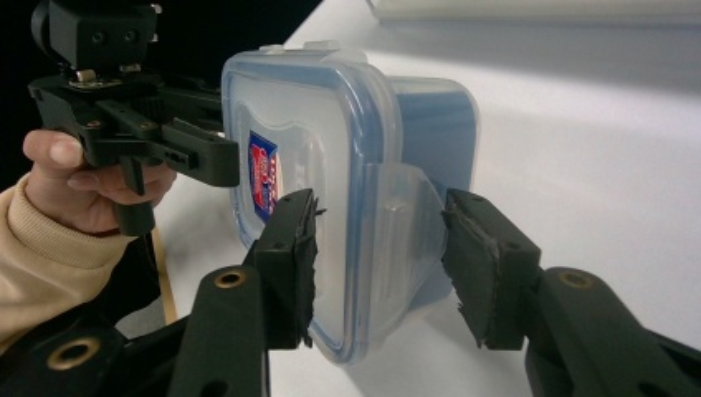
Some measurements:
camera to the container at (331, 124) distance pls
Use mm. Roughly is fine. Don't use digits.
ninety-six millimetres
